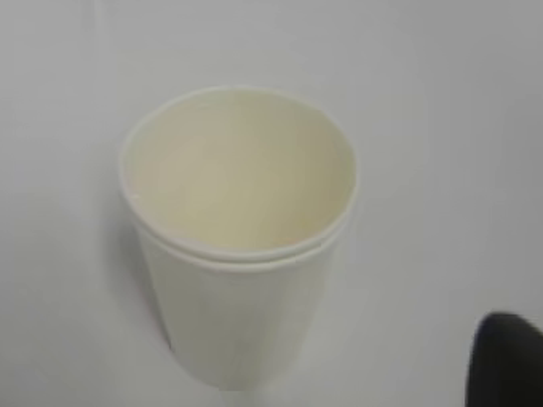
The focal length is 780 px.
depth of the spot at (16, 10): 41.4 cm
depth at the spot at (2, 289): 28.4 cm
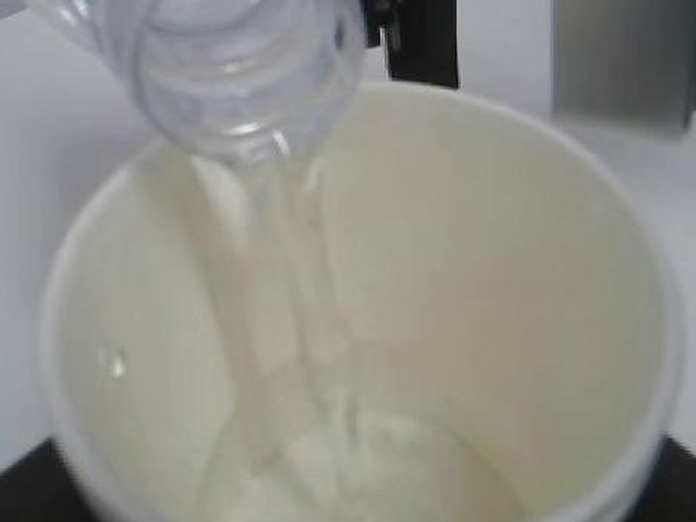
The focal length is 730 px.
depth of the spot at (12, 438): 20.3 cm
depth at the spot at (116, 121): 30.5 cm
